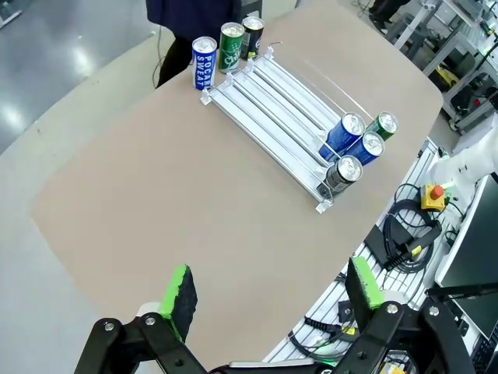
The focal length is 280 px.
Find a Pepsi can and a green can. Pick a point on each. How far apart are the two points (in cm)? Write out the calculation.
Pepsi can: pixel (367, 148), depth ≈ 50.4 cm
Green can: pixel (232, 30), depth ≈ 55.6 cm
Offset in the image plane ≈ 37.9 cm
Depth offset = 55.6 - 50.4 = 5.2 cm
Distance = sqrt(offset in the image plane^2 + depth offset^2) = sqrt(37.9^2 + 5.2^2) = 38.3 cm
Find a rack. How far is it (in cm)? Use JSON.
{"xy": [278, 112], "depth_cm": 65.4}
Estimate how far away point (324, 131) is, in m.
0.658
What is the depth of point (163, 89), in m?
0.633
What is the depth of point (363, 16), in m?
2.214
